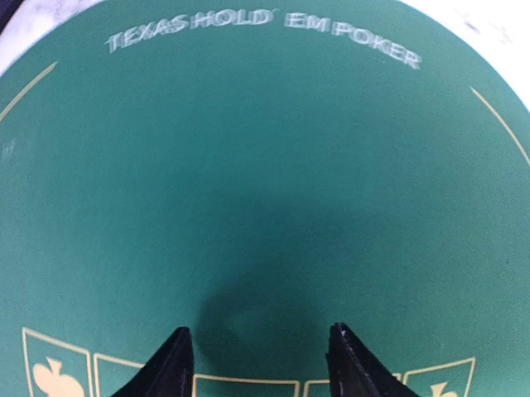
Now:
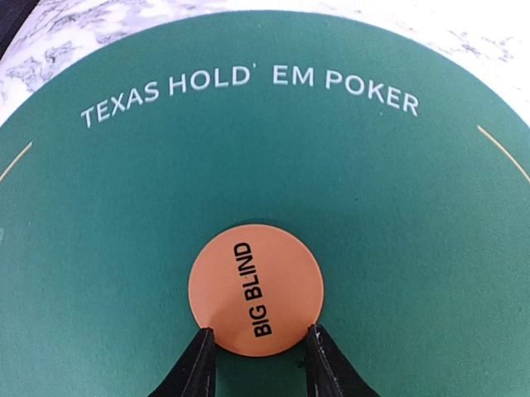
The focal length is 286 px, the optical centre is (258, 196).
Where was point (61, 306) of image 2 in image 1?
[65, 212]
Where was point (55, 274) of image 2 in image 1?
[64, 180]
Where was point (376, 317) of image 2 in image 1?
[370, 237]
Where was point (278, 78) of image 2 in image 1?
[294, 23]
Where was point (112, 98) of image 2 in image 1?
[141, 25]
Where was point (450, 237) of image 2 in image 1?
[442, 177]
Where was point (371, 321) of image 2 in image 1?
[366, 241]
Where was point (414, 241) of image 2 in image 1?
[408, 173]
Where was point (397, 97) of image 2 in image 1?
[399, 51]
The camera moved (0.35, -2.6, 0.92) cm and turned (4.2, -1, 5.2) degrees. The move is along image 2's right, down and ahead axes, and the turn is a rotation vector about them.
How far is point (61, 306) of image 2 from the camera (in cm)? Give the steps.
In image 1: (65, 212)
Lens distortion: too large to triangulate
Depth ≈ 9.9 cm
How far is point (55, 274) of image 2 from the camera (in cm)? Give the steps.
In image 1: (64, 180)
Lens distortion: too large to triangulate
Depth ≈ 10.3 cm
